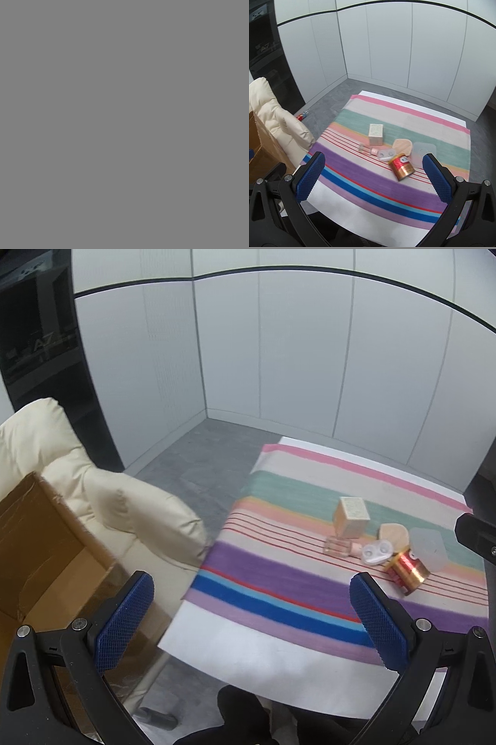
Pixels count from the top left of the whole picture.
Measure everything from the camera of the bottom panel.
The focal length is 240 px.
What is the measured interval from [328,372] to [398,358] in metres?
0.38

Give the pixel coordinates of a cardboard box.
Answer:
[19, 554]

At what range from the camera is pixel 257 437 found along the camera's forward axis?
1427mm

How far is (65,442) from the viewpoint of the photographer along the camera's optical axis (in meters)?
0.41

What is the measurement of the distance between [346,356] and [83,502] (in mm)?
1204

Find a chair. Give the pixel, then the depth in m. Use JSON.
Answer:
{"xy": [144, 509], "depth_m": 0.362}

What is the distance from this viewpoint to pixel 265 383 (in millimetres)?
1252

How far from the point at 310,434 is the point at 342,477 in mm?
935

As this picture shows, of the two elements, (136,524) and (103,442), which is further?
(103,442)

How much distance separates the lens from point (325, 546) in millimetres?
359

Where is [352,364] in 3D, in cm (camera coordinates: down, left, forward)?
(-65.2, -50.7, 93.1)

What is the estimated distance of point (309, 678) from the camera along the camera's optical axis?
0.747 feet

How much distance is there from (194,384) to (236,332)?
457 mm

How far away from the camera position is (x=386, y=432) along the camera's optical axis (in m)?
1.07

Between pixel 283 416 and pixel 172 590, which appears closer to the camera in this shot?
pixel 172 590

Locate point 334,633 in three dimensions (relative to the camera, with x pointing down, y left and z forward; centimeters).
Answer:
(18.6, -12.0, 26.9)

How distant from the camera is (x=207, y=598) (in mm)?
312

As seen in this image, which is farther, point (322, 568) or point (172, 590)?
point (172, 590)

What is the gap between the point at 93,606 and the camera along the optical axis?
14.6cm
